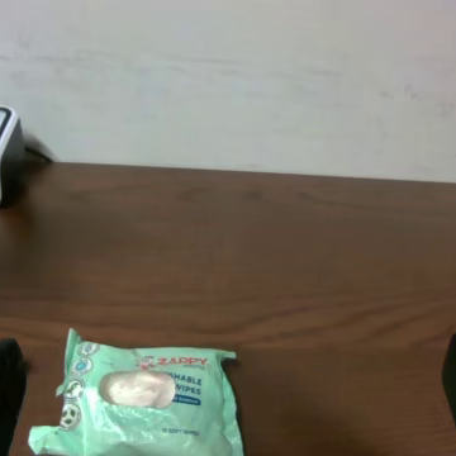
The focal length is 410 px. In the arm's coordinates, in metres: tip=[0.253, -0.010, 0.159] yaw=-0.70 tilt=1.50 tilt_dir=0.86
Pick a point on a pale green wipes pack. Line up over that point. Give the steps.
Pale green wipes pack: pixel (188, 428)
Going straight down, the gripper lands: below the image
Offset right in the image ≈ -0.014 m
Offset up in the image ≈ 0.079 m
Image right, in the arm's axes = (cos(yaw), sin(yaw)) = (cos(-0.70), sin(-0.70)) = (0.765, -0.644)
Image up, in the arm's axes = (-sin(yaw), cos(yaw)) = (0.644, 0.765)
Move = offset right × image right + offset up × image up = -0.014 × (0.765, -0.644) + 0.079 × (0.644, 0.765) = (0.040, 0.069) m
New position = tip + move = (0.253, -0.010) + (0.040, 0.069) = (0.293, 0.059) m
Distance to move = √(0.040² + 0.069²) = 0.080 m
Lined up before the move (within 0.02 m)? 0.080 ≥ 0.02, so no
